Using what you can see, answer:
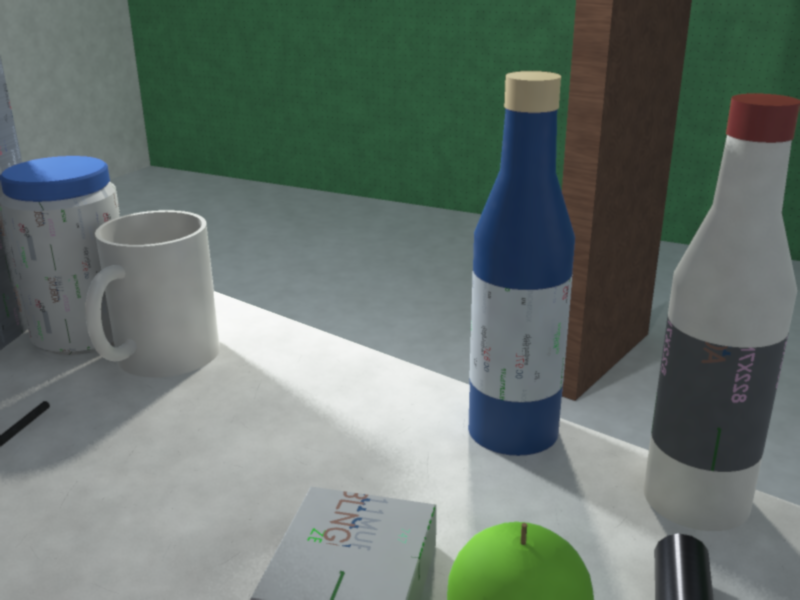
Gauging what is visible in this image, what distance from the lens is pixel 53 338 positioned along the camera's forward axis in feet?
2.090

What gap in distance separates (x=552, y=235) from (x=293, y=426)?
21.9 centimetres

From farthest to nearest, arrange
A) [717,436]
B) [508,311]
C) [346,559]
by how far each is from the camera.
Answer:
[508,311] → [717,436] → [346,559]

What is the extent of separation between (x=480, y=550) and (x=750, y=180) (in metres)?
0.213

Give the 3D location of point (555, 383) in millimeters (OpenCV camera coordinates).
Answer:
(97, 52, 508)

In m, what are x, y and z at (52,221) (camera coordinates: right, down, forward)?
(-0.254, -0.057, 0.598)

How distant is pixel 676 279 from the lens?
0.424 meters

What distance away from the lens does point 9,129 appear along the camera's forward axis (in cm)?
64.9

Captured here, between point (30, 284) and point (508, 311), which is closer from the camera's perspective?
point (508, 311)

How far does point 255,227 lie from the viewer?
3.726 metres

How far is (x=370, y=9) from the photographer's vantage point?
373.0cm

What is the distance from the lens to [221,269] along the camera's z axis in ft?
10.732

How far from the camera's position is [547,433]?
521 millimetres

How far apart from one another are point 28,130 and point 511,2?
7.714 feet

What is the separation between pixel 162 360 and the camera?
61.0 centimetres

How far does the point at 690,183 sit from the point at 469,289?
1.080 meters

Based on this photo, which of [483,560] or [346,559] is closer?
[483,560]
